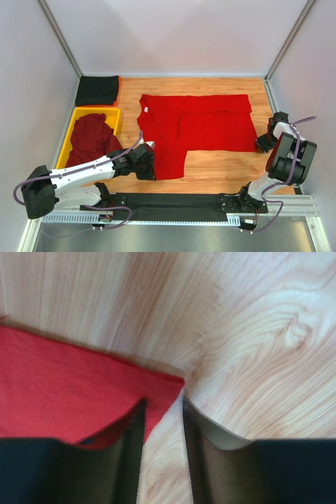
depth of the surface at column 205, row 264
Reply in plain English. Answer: Around 3.8 inches.
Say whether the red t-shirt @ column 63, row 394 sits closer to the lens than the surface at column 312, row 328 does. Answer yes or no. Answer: No.
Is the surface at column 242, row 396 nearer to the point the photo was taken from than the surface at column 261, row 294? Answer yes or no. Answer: No.
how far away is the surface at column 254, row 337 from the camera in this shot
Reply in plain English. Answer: Roughly 4.6 inches.
